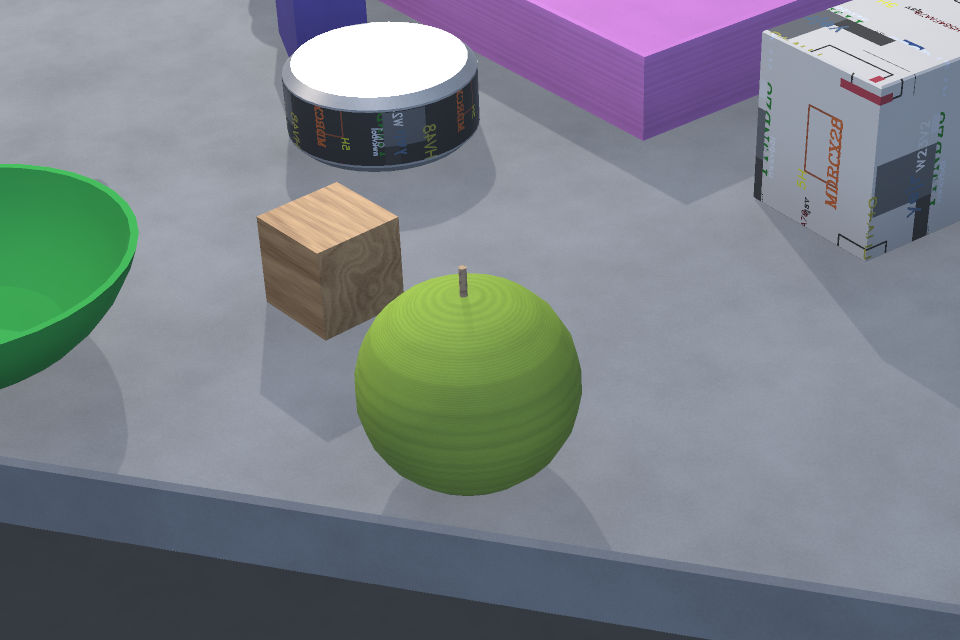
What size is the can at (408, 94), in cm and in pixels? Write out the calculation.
Real size ~ 8.3 cm
Opposite edges: (284, 100), (478, 92)
Size in pixels = sqrt((478 - 284)**2 + (100 - 92)**2) = 194 px
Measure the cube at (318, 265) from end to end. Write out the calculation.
Real size ~ 5.7 cm
Opposite edges: (265, 289), (399, 231)
Size in pixels = sqrt((399 - 265)**2 + (289 - 231)**2) = 146 px
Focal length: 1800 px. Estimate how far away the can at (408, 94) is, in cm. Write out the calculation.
Depth = focal length * real size / size in pixels = 1800 * 8.3 / 194 = 77.0 cm
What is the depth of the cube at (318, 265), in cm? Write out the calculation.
Depth = focal length * real size / size in pixels = 1800 * 5.7 / 146 = 70.3 cm
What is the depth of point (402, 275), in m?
0.673
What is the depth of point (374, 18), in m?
0.902
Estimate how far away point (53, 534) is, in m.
1.961
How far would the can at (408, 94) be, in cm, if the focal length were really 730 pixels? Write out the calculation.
Depth = focal length * real size / size in pixels = 730 * 8.3 / 194 = 31.2 cm
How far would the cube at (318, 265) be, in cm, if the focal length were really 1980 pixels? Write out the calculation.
Depth = focal length * real size / size in pixels = 1980 * 5.7 / 146 = 77.3 cm
